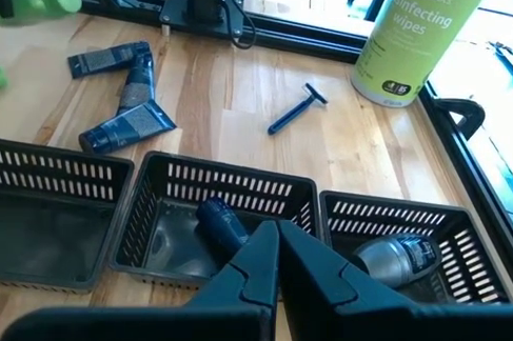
In standard image coordinates, is the x value of the blue tube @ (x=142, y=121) less than half the image width? yes
Which side should I shove the blue tube from, right or left, so it slides out of the frame across the more distant side edge? left
